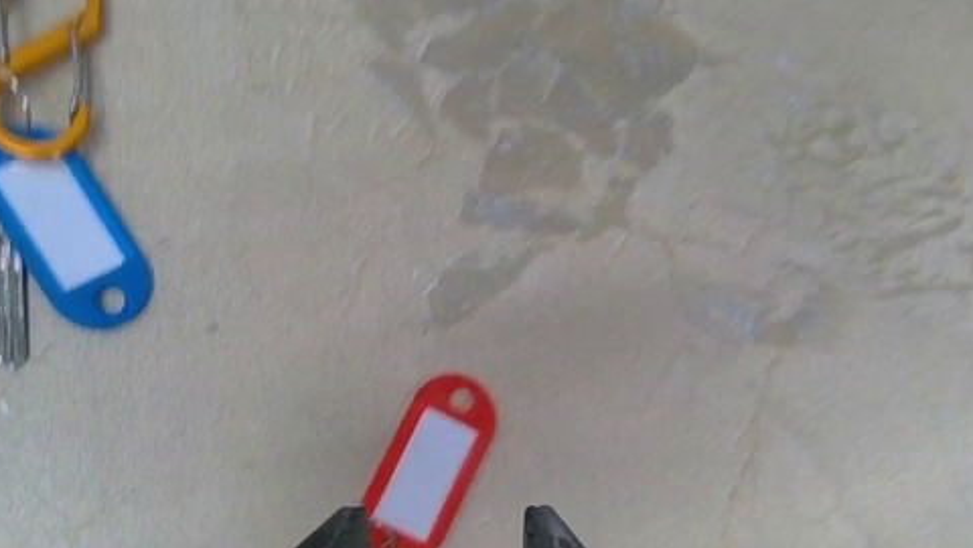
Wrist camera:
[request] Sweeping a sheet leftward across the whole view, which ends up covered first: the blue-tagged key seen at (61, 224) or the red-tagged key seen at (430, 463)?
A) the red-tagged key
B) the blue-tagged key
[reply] A
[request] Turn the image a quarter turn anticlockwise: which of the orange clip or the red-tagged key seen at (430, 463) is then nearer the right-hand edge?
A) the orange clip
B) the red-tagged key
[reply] B
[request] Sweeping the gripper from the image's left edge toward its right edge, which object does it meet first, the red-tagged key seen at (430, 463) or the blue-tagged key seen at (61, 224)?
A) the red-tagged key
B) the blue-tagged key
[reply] B
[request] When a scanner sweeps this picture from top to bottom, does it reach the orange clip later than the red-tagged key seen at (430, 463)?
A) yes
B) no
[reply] B
